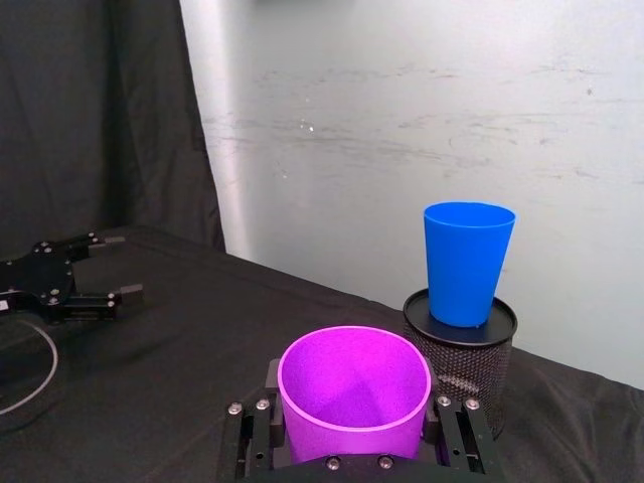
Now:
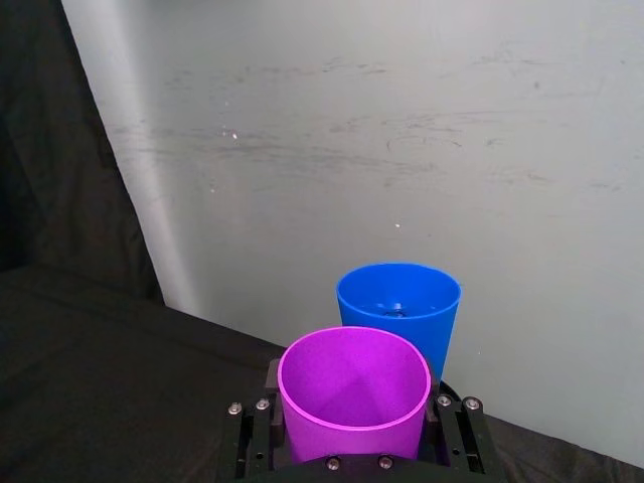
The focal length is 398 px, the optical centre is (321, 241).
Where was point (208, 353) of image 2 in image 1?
[291, 294]
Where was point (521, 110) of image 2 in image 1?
[574, 113]
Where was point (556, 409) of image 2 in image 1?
hidden
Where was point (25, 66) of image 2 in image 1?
[147, 61]
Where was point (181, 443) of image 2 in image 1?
[277, 346]
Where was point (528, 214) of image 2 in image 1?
[574, 207]
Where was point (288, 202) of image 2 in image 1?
[353, 189]
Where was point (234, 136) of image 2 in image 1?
[311, 128]
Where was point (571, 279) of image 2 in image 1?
[610, 268]
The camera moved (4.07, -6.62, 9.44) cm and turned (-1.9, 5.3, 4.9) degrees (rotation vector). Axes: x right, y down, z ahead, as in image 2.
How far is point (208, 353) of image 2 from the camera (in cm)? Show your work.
Same point in image 1: (291, 294)
Lens distortion: small
Without the rotation = (291, 294) rotated by (1.9, -5.3, -4.9) degrees = (258, 285)
Disparity in y = 285 − 353 = -68 px
Pixels from centre = 285 − 241 = 44 px
Depth = (focal length × move down − pixels from centre × move ahead) ÷ disparity = (398 × (-6.62) − 44 × 9.44) ÷ (-68) = (-2634.76 − 415.36) ÷ (-68) = -3050.12 ÷ (-68) = 44.9 cm
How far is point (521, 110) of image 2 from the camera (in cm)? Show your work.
Same point in image 1: (574, 113)
Lens distortion: small
Without the rotation = (574, 113) rotated by (1.9, -5.3, -4.9) degrees = (516, 86)
Disparity in y = 86 − 110 = -24 px
Pixels from centre = 86 − 241 = -155 px
Depth = (focal length × move down − pixels from centre × move ahead) ÷ disparity = (398 × (-6.62) − (-155) × 9.44) ÷ (-24) = (-2634.76 − (-1463.2)) ÷ (-24) = -1171.56 ÷ (-24) = 48.8 cm
